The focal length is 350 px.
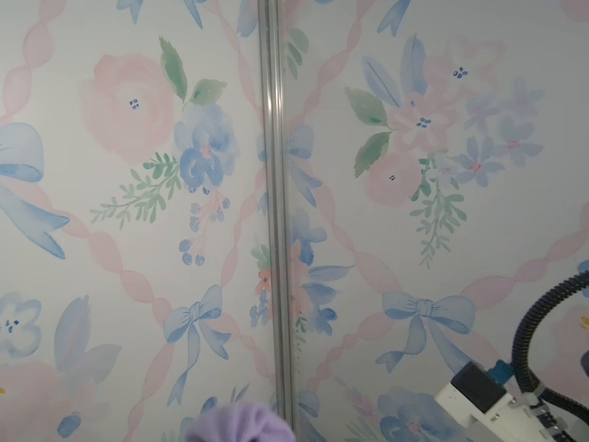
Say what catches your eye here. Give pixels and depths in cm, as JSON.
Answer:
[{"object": "cloth", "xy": [242, 429], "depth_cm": 8.3}]

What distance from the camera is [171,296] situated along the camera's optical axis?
1.745ft

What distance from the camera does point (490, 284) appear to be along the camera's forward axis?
23.66 inches

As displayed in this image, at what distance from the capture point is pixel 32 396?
0.350 m

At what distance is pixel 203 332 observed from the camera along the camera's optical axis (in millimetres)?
600

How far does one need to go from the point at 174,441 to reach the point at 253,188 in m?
0.459

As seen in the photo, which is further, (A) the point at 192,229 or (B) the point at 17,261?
(A) the point at 192,229

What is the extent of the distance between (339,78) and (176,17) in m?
0.299

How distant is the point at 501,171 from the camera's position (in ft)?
1.872

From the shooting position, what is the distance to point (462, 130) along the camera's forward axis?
0.585 meters

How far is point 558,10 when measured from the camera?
51.5 cm

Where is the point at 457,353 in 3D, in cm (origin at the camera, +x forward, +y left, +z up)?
(64.3, -26.7, -21.3)

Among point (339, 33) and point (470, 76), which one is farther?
point (339, 33)

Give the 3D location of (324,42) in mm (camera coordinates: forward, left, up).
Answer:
(664, -46, 298)

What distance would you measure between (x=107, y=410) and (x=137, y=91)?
0.427 metres

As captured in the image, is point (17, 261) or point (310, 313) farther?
point (310, 313)

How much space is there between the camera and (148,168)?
0.487 metres

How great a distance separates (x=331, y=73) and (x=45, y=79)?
47.4 cm
